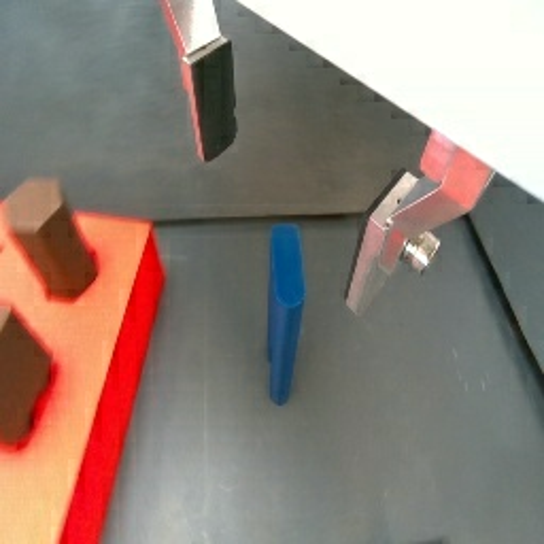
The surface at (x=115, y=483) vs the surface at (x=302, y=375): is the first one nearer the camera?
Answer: yes
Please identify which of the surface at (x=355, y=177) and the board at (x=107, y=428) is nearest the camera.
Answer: board at (x=107, y=428)
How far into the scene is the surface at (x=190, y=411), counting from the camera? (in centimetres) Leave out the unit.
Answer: 23.4
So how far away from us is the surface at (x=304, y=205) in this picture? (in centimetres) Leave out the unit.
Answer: 30.9
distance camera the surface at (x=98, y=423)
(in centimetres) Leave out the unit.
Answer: 18.7
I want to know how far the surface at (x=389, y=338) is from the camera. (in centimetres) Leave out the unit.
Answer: 26.4
